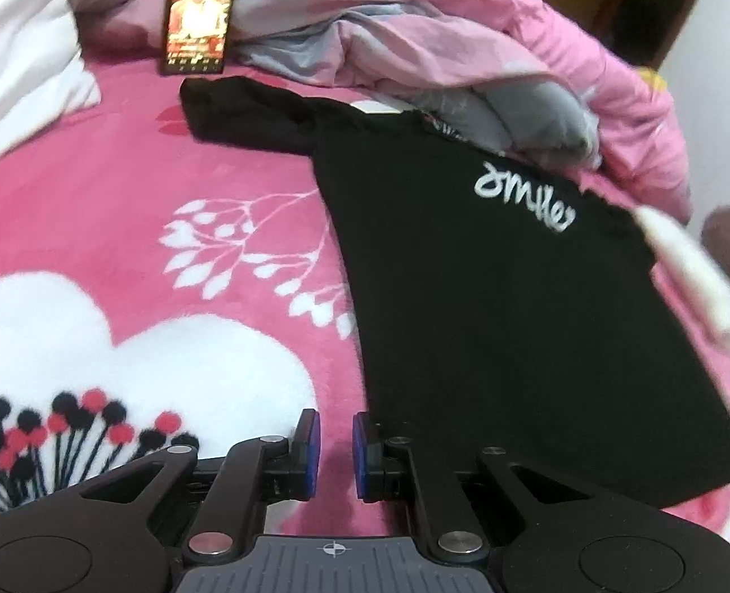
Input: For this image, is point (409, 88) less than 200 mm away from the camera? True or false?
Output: False.
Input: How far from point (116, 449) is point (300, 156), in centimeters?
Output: 25.8 cm.
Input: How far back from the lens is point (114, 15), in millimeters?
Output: 312 mm.
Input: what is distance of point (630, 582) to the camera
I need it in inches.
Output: 1.7 in.
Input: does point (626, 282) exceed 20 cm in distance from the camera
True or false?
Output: True.
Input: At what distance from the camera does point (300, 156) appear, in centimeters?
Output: 31.9 cm.
